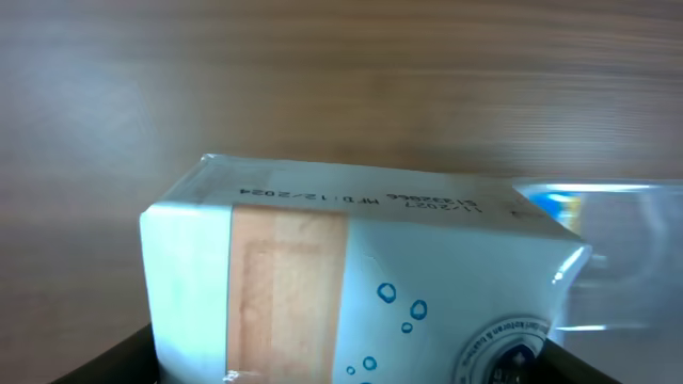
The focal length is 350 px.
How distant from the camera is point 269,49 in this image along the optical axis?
0.211m

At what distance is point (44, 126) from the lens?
0.647 ft

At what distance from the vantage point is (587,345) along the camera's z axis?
270 millimetres

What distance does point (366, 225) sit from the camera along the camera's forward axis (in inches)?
2.41

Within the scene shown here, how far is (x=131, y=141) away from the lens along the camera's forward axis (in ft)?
0.673

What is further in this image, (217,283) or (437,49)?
(437,49)

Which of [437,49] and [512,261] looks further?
[437,49]

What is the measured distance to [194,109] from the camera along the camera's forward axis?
0.684ft

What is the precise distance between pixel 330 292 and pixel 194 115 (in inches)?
7.14

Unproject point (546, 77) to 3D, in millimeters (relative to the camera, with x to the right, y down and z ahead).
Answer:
(143, -81, 240)

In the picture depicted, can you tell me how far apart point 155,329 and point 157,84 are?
0.182 meters

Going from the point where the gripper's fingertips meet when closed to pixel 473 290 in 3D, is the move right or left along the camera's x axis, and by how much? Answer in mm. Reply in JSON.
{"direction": "right", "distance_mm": 24}

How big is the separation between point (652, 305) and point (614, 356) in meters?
0.052

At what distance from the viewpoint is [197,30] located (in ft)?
0.668

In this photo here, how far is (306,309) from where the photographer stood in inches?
2.54

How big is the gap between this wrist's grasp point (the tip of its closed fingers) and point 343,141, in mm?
145

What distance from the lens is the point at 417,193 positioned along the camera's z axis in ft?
0.257

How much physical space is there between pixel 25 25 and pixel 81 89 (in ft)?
0.138

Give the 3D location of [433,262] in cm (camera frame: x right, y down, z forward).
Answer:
(1.6, 1.3, 6.2)

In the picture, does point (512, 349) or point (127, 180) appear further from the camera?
point (127, 180)

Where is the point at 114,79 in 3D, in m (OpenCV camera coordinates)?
(-0.133, -0.066, 0.200)

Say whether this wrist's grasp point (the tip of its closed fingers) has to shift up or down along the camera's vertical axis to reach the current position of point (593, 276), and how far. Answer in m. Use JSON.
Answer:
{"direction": "down", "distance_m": 0.031}

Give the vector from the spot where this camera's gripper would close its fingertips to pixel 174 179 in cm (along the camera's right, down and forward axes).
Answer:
(-10.2, -4.2, 11.6)

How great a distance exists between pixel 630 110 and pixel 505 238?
0.904 ft

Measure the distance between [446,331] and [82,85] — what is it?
0.764ft
